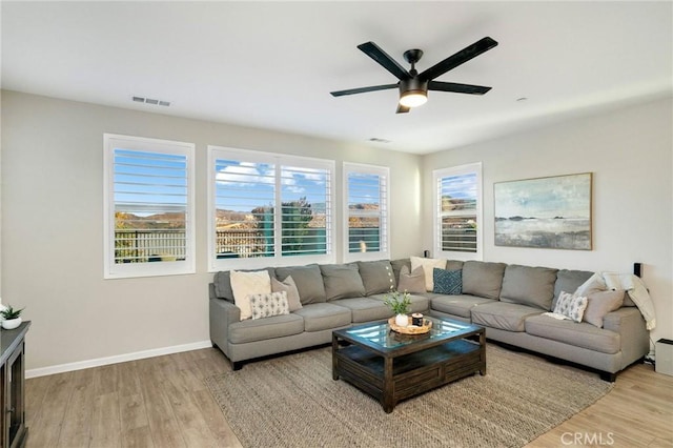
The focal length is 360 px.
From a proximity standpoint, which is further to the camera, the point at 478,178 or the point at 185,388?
the point at 478,178

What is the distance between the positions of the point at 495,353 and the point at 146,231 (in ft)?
13.6

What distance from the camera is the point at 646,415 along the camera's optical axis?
2.75 metres

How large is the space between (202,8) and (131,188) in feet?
8.27

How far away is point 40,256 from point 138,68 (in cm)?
214

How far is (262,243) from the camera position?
488cm

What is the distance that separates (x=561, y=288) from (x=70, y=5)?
5.12 meters

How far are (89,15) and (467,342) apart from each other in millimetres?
4067

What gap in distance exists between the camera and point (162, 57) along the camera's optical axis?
282 cm

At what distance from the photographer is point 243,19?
2.32 meters

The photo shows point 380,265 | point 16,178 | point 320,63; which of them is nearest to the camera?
point 320,63

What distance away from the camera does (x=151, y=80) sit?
3264 millimetres

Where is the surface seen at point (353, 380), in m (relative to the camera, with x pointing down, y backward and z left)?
(1.36, -3.16, -0.15)

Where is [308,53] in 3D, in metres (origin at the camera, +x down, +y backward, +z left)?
(-1.30, -2.76, 0.21)

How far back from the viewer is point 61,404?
2.99 meters

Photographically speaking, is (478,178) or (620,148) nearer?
(620,148)

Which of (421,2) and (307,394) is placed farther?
(307,394)

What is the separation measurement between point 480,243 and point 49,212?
5.45 metres

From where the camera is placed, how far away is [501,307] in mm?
4352

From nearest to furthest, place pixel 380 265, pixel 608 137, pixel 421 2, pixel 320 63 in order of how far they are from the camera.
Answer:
pixel 421 2 < pixel 320 63 < pixel 608 137 < pixel 380 265

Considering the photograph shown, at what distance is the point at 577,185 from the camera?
4453 mm

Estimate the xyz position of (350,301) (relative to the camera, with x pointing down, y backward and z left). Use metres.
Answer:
(1.02, -4.82, -0.19)

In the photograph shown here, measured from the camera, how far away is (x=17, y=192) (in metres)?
3.51
